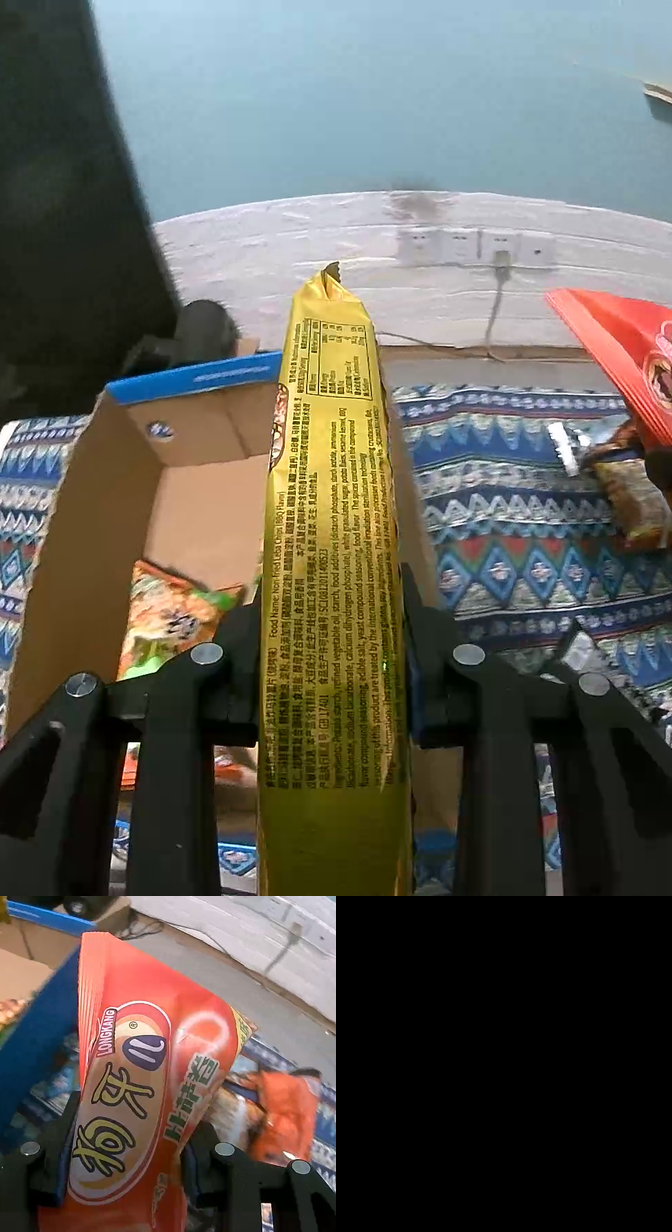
Comparing the orange snack bag located at (147, 1082) with pixel (294, 935), the nearer to the camera is the orange snack bag located at (147, 1082).
Between the orange snack bag located at (147, 1082) and pixel (164, 1031), the distance is 0.02 meters.
Of pixel (279, 1104) and pixel (117, 1087), the camera is farther from pixel (279, 1104).
